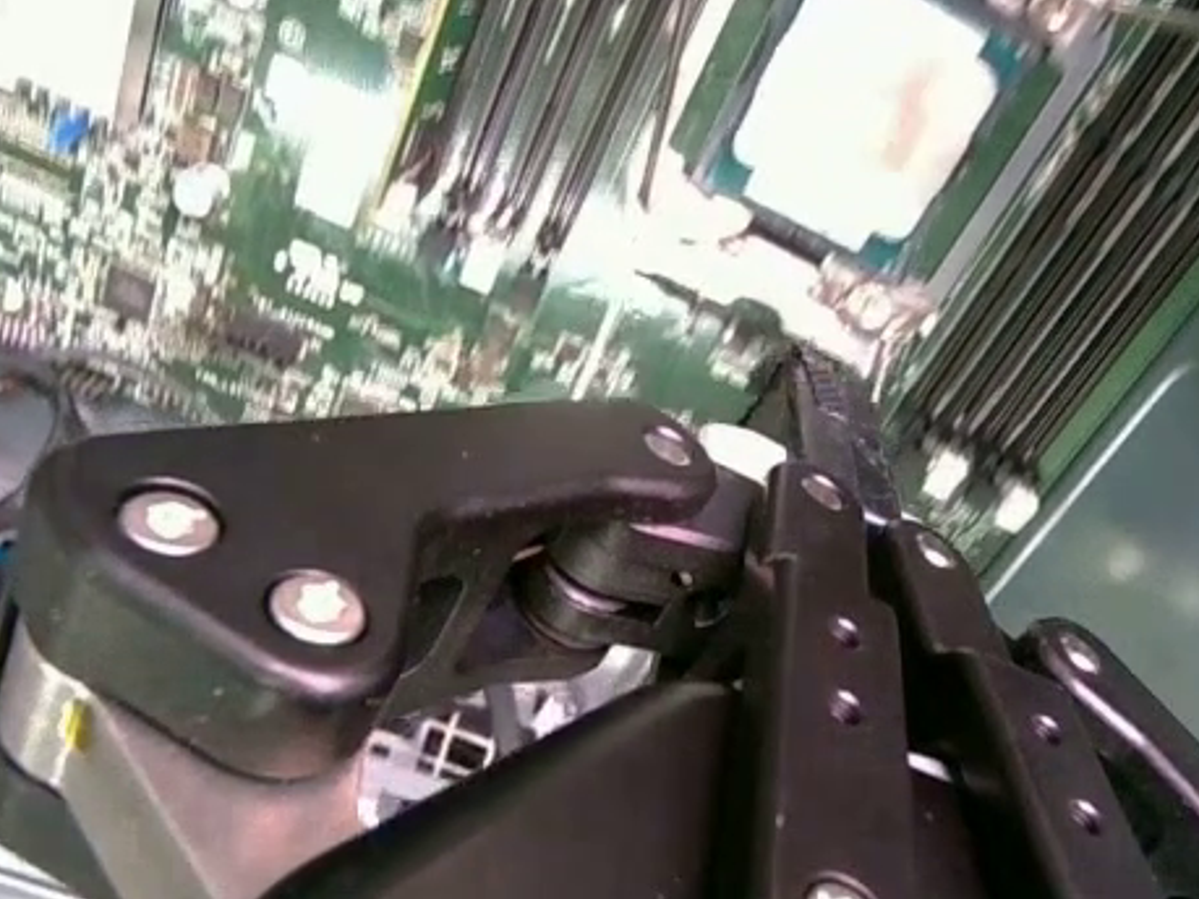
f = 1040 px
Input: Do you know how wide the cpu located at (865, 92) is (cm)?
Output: 4.4 cm
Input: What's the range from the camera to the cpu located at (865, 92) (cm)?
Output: 20.8 cm
